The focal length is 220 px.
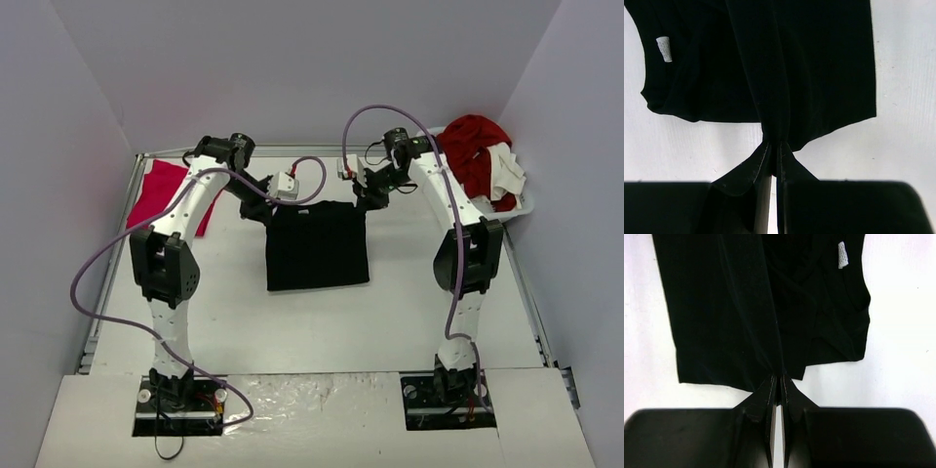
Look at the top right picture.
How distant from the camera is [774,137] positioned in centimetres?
13.9

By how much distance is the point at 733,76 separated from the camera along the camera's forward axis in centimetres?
27.4

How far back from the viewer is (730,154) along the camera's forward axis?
1.031 ft

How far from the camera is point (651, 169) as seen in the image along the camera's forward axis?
320 mm

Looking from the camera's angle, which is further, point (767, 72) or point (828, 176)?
point (828, 176)

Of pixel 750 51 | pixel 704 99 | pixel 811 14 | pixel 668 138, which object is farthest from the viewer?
pixel 668 138

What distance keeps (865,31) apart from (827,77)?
0.252 feet

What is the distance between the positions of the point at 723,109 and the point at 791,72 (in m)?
0.102

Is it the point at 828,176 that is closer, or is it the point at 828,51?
the point at 828,51

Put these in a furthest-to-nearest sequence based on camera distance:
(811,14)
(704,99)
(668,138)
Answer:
(668,138), (704,99), (811,14)

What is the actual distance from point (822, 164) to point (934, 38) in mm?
225

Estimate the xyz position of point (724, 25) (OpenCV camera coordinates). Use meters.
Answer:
(-0.066, -0.111, 0.264)

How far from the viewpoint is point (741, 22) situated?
0.122m

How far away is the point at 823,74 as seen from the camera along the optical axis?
10.97 inches

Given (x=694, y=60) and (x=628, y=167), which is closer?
(x=694, y=60)

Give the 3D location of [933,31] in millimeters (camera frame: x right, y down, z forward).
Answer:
(199, -111, 277)

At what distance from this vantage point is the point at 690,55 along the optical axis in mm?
268

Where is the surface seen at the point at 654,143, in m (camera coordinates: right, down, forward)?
(-0.179, 0.038, 0.311)

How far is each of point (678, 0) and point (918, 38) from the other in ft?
0.997

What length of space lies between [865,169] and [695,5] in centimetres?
31.6

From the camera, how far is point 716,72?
277mm

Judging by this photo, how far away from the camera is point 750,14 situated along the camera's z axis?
0.119 metres

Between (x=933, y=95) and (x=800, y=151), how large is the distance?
201 mm
